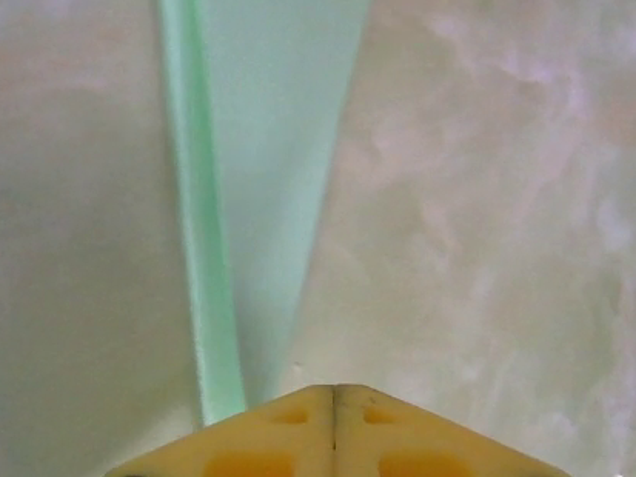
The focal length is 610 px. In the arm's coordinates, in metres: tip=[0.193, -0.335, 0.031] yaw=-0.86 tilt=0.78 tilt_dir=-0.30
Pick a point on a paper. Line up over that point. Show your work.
Paper: pixel (274, 53)
Going straight down, the gripper lands at: (265, 342)
Error right in the image ≈ 0.001 m
Error up in the image ≈ 0.052 m
Image right, in the arm's axes = (cos(yaw), sin(yaw)) = (cos(-0.86), sin(-0.86)) = (0.652, -0.758)
Image up, in the arm's axes = (-sin(yaw), cos(yaw)) = (0.758, 0.652)
Move = error right × image right + error up × image up = 0.001 × (0.652, -0.758) + 0.052 × (0.758, 0.652) = (0.040, 0.033) m
Goal = tip + move = (0.193, -0.335) + (0.040, 0.033) = (0.233, -0.302) m
Length of the move = √(0.040² + 0.033²) = 0.052 m
Lined up to begin with (within 0.02 m)? 0.052 ≥ 0.02, so no
